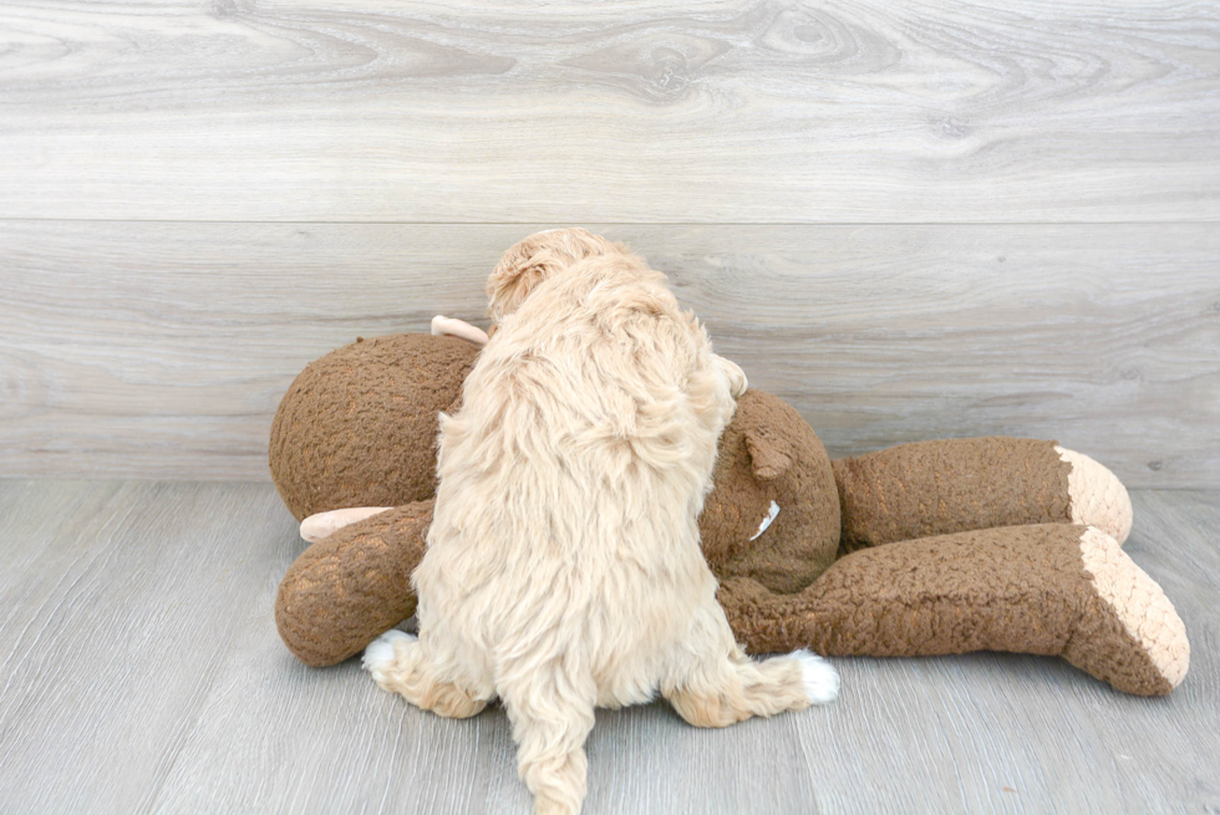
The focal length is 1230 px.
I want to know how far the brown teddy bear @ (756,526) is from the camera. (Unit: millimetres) 749 millimetres
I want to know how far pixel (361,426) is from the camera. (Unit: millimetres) 775 millimetres
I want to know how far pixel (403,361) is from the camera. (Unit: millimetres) 795 millimetres
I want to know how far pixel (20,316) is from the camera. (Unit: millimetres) 929 millimetres
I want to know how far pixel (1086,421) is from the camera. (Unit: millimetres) 940 millimetres
